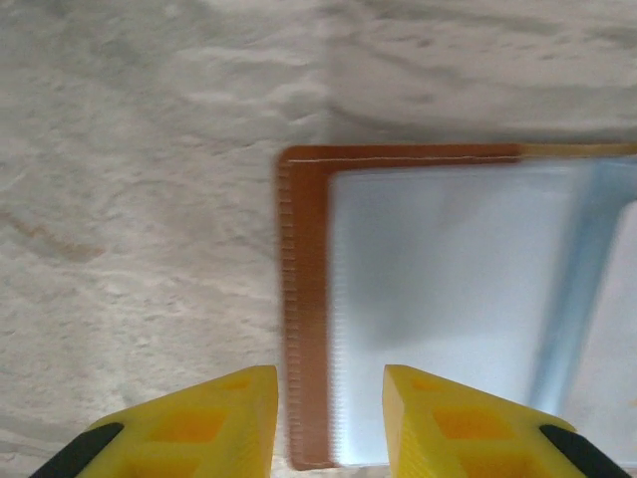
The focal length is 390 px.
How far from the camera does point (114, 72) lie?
100 mm

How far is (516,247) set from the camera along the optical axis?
10.4cm

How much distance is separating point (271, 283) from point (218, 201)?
1.16 inches

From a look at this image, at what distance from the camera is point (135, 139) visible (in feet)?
0.351

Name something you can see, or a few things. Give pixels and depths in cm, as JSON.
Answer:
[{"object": "pale sleeve", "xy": [449, 300], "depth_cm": 11.3}]

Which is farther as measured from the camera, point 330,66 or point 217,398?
point 330,66

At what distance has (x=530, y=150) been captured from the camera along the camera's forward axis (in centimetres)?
9.6

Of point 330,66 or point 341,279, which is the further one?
point 341,279

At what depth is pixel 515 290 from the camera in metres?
0.109

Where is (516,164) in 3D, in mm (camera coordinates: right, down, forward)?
(50, -19, 97)

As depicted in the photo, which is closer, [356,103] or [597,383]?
[356,103]

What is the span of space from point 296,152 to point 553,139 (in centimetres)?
6.4

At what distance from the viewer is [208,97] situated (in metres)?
0.100

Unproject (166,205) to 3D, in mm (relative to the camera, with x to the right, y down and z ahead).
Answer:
(-44, -10, 114)

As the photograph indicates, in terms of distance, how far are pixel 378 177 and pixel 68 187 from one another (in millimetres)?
90

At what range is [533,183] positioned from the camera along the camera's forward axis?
3.85 inches

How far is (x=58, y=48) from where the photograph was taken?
3.90 inches
